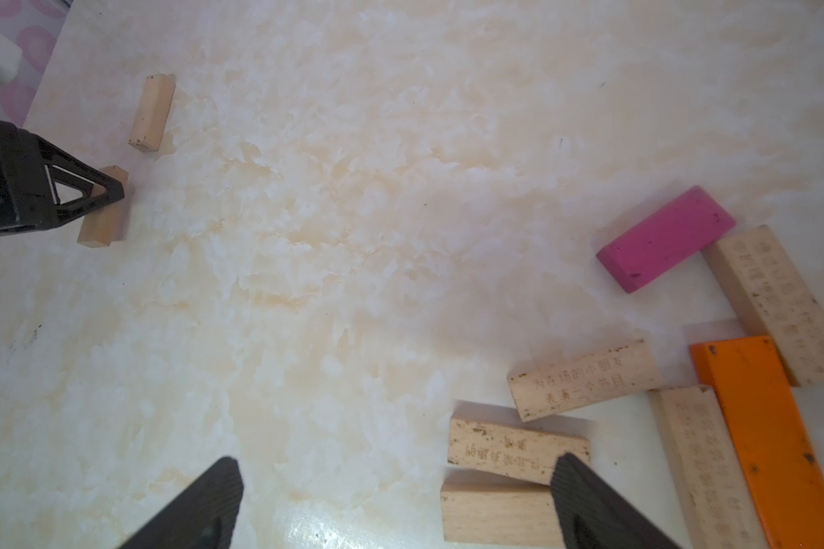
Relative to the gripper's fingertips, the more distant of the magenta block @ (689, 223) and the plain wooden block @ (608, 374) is the magenta block.
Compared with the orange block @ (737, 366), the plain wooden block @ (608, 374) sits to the left in the photo.
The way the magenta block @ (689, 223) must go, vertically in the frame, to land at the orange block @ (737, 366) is down.
